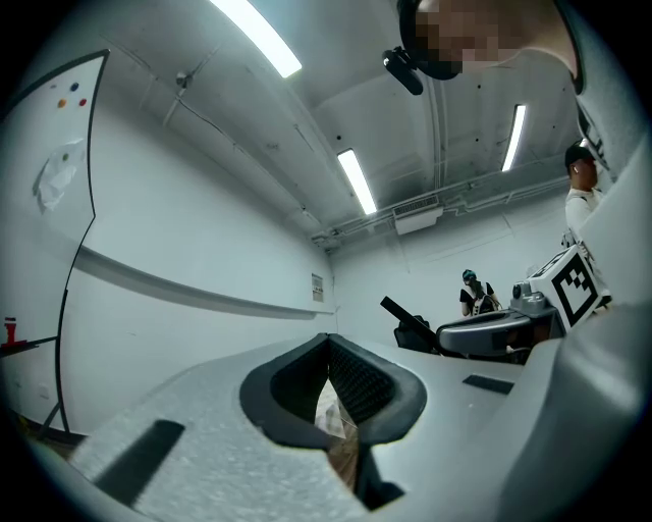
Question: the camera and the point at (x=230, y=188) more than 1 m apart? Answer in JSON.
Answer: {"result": true}

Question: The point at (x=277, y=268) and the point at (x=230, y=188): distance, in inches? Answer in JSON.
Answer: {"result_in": 49.3}

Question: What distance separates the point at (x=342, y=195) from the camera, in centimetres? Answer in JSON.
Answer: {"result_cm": 253.2}

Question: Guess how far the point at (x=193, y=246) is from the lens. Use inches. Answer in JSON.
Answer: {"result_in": 45.6}

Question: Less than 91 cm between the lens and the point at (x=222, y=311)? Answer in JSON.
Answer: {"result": false}

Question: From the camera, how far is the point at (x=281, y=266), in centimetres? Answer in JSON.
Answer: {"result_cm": 219.8}

